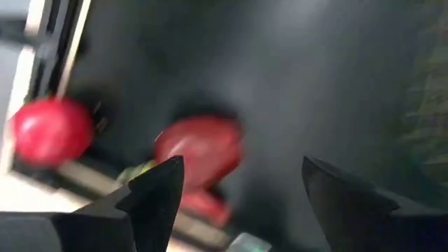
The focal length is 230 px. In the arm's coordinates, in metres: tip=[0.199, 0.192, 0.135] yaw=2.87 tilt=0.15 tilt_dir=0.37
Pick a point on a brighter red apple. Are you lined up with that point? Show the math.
Brighter red apple: at (52, 129)
Spot straight below the gripper: (252, 89)
Offset right in the image ~ -0.192 m
Offset up in the image ~ -0.030 m
Image right, in the arm's axes = (cos(yaw), sin(yaw)) = (cos(2.87), sin(2.87)) = (-0.963, 0.268)
Image up, in the arm's axes = (-sin(yaw), cos(yaw)) = (-0.268, -0.963)
Move = offset right * image right + offset up * image up = -0.192 * (-0.963, 0.268) + (-0.030) * (-0.268, -0.963) = (0.193, -0.023) m
Goal = tip + move = (0.199, 0.192) + (0.193, -0.023) = (0.392, 0.169) m
Distance to move = sqrt(0.193**2 + (-0.023)**2) = 0.194 m
Lined up (within 0.02 m)? 0.194 >= 0.02, so no
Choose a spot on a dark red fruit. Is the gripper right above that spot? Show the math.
Dark red fruit: at (199, 151)
Spot straight below the gripper: (252, 89)
Offset right in the image ~ -0.047 m
Offset up in the image ~ -0.050 m
Image right, in the arm's axes = (cos(yaw), sin(yaw)) = (cos(2.87), sin(2.87)) = (-0.963, 0.268)
Image up, in the arm's axes = (-sin(yaw), cos(yaw)) = (-0.268, -0.963)
Move = offset right * image right + offset up * image up = -0.047 * (-0.963, 0.268) + (-0.050) * (-0.268, -0.963) = (0.059, 0.036) m
Goal = tip + move = (0.199, 0.192) + (0.059, 0.036) = (0.258, 0.228) m
Distance to move = sqrt(0.059**2 + 0.036**2) = 0.069 m
Lined up (within 0.02 m)? 0.069 >= 0.02, so no
